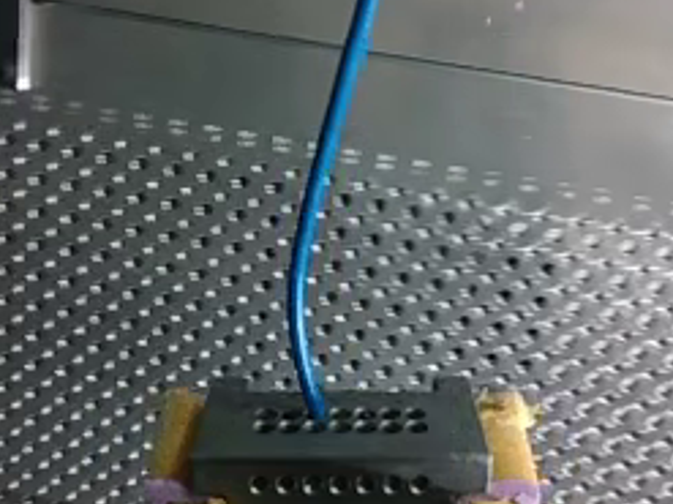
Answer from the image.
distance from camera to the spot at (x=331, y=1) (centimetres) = 44
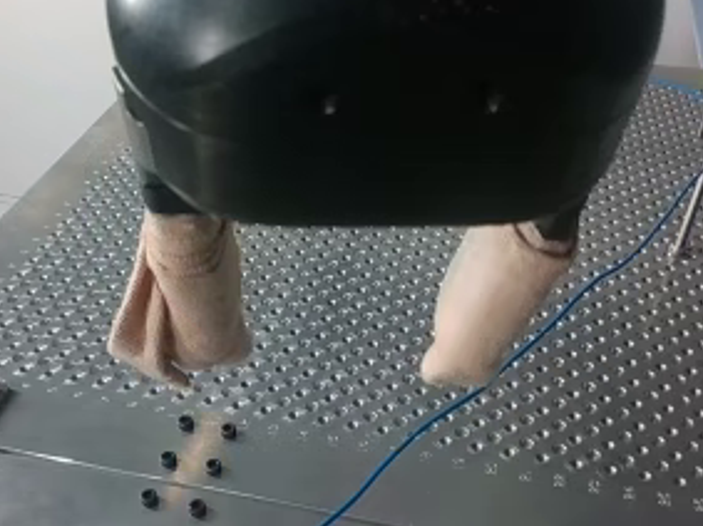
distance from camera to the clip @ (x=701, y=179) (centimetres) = 61
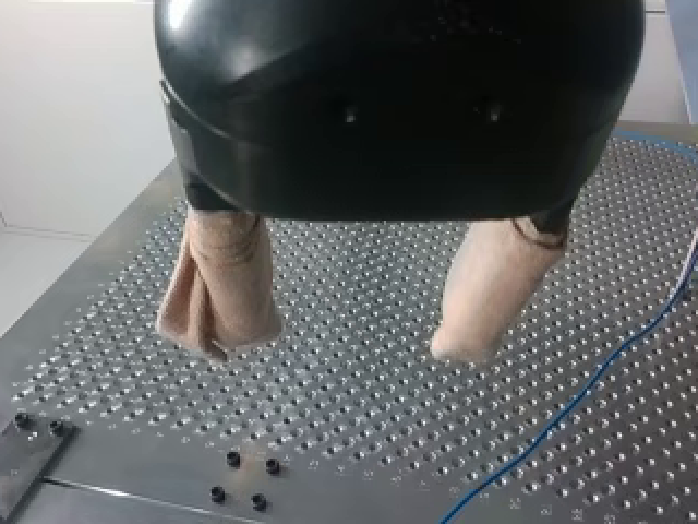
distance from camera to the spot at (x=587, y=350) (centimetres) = 56
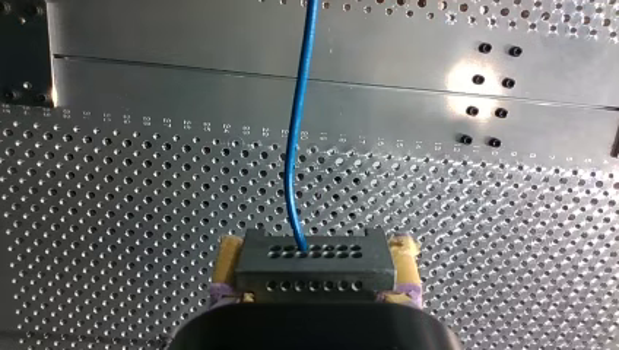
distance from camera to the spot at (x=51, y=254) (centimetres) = 49
